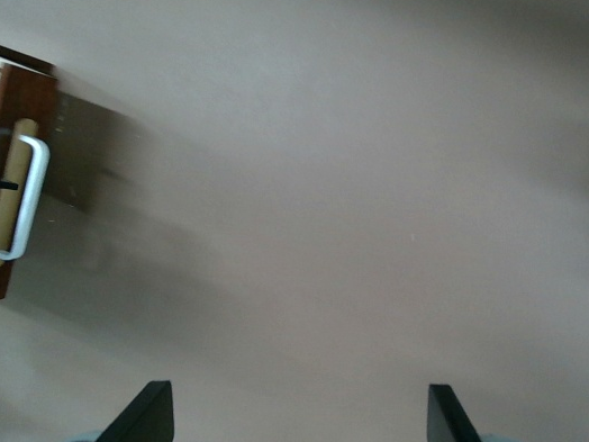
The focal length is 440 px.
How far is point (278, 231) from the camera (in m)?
0.653
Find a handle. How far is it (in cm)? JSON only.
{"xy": [39, 161], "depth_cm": 54.8}
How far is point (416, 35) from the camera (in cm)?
58.8
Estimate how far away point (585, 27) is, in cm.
55.1
